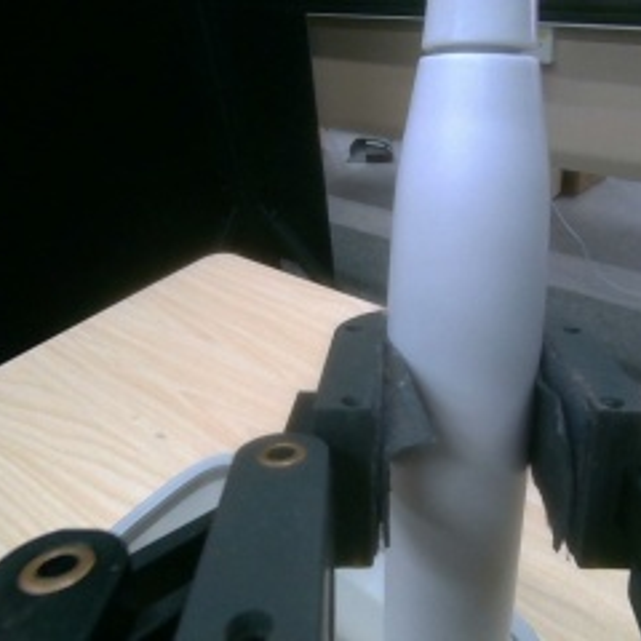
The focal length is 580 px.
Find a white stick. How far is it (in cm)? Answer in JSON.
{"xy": [471, 190], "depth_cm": 8.4}
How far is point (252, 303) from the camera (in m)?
0.530
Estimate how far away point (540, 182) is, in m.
0.088
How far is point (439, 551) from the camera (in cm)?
9.5
